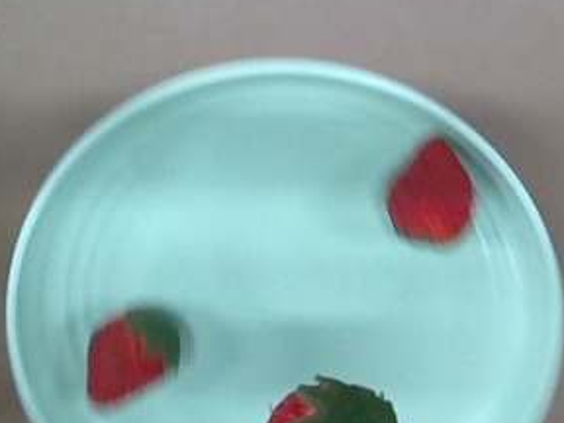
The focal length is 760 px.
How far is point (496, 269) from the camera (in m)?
0.28
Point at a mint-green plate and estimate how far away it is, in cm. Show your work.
Location: (220, 200)
Endpoints: (7, 296), (562, 285)
Span in pixels = √((562 - 7)² + (296 - 285)²) = 555 px
True span ≈ 19.5 cm
Distance from the camera = focal length · true span / span in pixels = 760 · 19.5 / 555 = 26.7 cm
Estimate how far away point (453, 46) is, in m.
0.27
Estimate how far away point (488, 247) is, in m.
0.28
